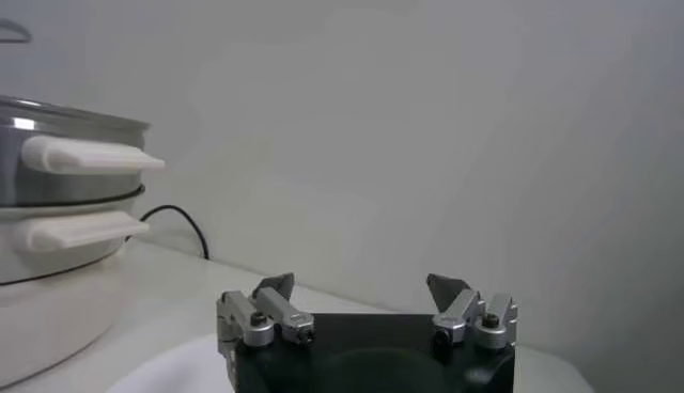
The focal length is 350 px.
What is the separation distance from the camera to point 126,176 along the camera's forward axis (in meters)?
0.323

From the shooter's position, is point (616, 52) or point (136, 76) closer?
point (616, 52)

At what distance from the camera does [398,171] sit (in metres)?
0.532

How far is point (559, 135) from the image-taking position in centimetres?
46.9

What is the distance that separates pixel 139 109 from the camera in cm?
64.4

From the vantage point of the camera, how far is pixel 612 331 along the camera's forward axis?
47.2 centimetres

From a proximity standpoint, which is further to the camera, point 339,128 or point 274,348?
point 339,128

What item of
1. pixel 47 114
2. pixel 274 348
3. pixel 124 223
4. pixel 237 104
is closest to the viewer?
pixel 274 348

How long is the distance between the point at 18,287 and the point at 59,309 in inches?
1.51

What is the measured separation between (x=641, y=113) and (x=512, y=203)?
0.621ft

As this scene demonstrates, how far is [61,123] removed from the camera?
0.251m

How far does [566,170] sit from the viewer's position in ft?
1.541

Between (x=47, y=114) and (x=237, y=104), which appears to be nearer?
(x=47, y=114)

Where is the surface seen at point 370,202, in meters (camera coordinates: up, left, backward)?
(-0.007, -0.038, -0.547)

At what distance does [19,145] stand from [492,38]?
1.714ft

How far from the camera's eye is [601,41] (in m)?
0.447

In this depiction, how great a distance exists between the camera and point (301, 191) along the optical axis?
1.885 feet

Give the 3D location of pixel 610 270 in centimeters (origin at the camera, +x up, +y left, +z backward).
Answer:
(-9.8, -35.6, -46.6)

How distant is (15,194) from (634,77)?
64.3 cm

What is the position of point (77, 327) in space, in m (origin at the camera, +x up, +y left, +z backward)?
(-0.114, 0.237, -0.306)

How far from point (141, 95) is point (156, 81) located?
0.041 m

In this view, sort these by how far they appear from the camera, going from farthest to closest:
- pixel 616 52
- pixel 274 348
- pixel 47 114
pixel 616 52 → pixel 47 114 → pixel 274 348

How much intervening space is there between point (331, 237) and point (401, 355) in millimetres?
437
